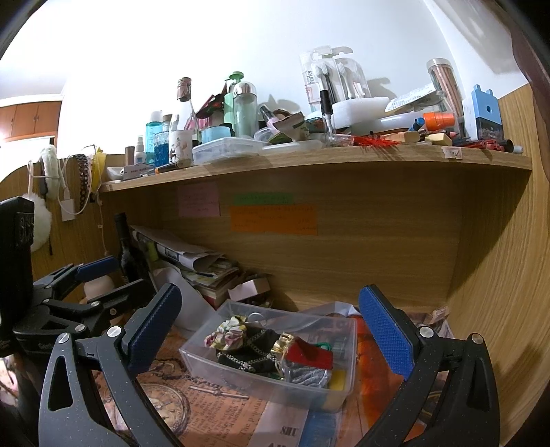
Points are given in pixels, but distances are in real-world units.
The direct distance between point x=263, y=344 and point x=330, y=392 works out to 0.146 meters.
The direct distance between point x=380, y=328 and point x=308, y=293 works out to 0.412 meters.
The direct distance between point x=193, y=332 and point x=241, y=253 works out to 0.225 meters.
